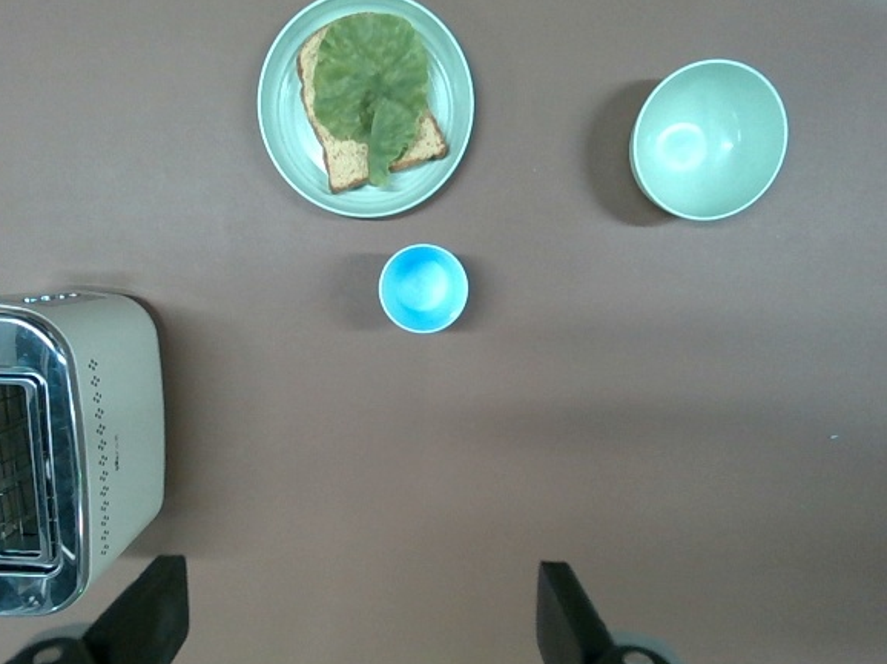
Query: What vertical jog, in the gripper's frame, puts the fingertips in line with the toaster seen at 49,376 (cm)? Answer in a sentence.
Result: You need 3.2 cm up.
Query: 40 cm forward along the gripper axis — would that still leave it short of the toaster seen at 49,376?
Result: No
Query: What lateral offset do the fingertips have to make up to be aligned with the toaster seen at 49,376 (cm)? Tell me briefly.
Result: 24.9 cm left.
